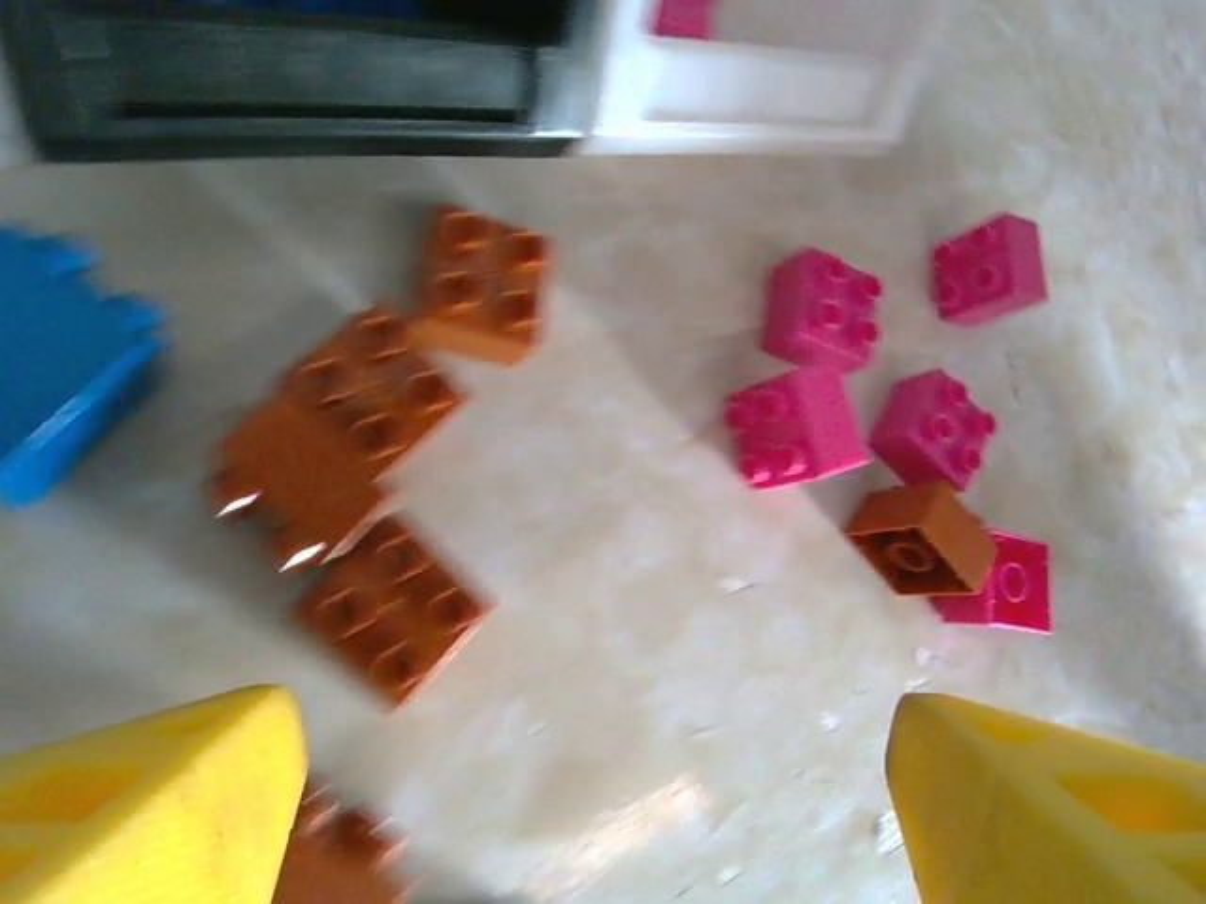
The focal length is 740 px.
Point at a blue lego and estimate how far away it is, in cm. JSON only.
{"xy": [81, 349], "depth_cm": 13.3}
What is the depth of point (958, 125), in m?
0.315
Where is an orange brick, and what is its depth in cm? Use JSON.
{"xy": [924, 541], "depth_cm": 23.2}
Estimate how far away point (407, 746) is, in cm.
17.6
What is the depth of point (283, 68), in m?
0.151
